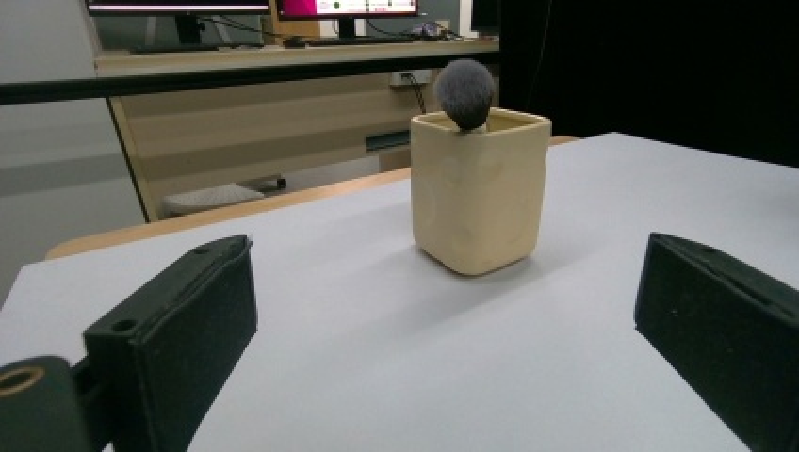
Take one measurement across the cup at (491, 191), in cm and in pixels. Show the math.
Physical span ≈ 9.5 cm
Edges: (413, 191), (541, 191)
Span in the image = 541 - 413 = 128 px
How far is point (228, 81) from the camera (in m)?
1.02
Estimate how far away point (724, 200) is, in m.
0.43
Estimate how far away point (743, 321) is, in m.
0.07
